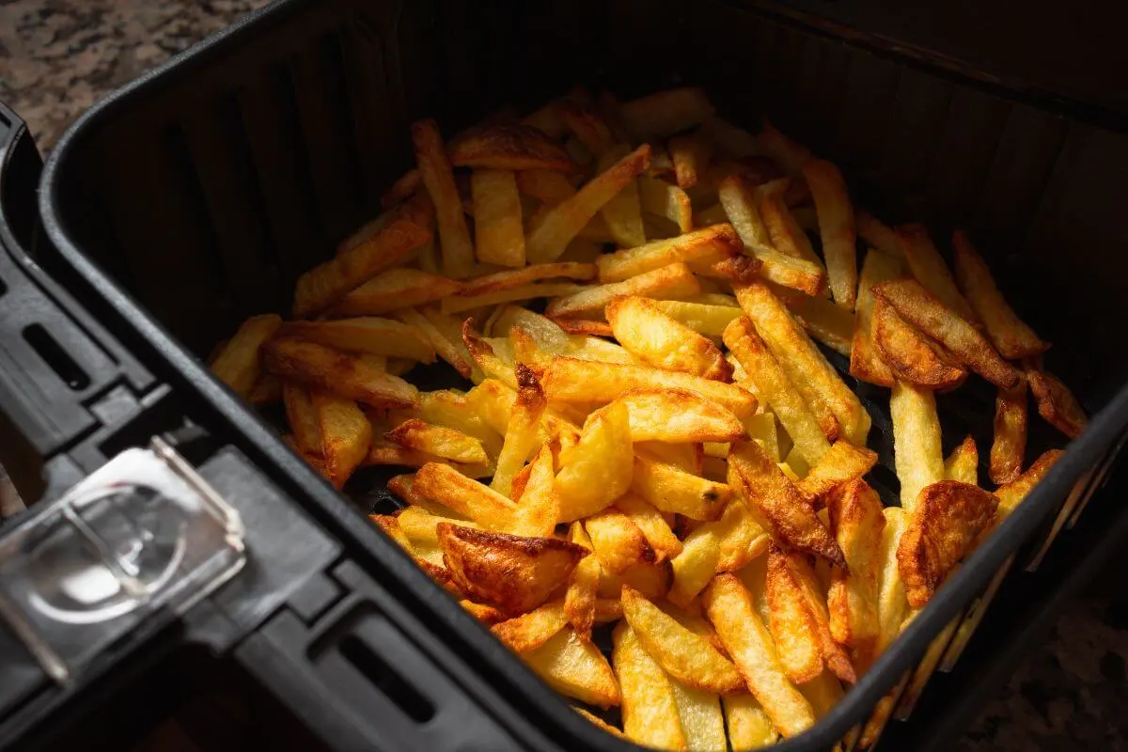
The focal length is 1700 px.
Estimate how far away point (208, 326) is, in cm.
57.3
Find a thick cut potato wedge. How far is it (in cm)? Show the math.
Location: (633, 378)
Edge pixels: (542, 376), (755, 398)
Apparent span = √((755 − 542)² + (398 − 376)²) = 214 px
True span ≈ 6.6 cm
Distance = focal length × true span ÷ apparent span = 1700 × 6.6 ÷ 214 = 52.4 cm
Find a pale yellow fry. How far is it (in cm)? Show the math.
Location: (444, 198)
Edge pixels: (422, 120), (463, 276)
Apparent span = √((463 − 422)² + (276 − 120)²) = 161 px
True span ≈ 5.5 cm
Distance = focal length × true span ÷ apparent span = 1700 × 5.5 ÷ 161 = 58.1 cm
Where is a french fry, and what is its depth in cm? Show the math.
Location: (861, 571)
Edge pixels: (856, 480), (858, 670)
Apparent span = √((858 − 856)² + (670 − 480)²) = 190 px
True span ≈ 5.5 cm
Distance = focal length × true span ÷ apparent span = 1700 × 5.5 ÷ 190 = 49.2 cm
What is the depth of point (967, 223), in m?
0.596
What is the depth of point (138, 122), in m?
0.513
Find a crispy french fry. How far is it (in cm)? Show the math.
Location: (337, 373)
Edge pixels: (265, 350), (417, 399)
Apparent span = √((417 − 265)² + (399 − 350)²) = 160 px
True span ≈ 5.1 cm
Distance = focal length × true span ÷ apparent span = 1700 × 5.1 ÷ 160 = 54.2 cm
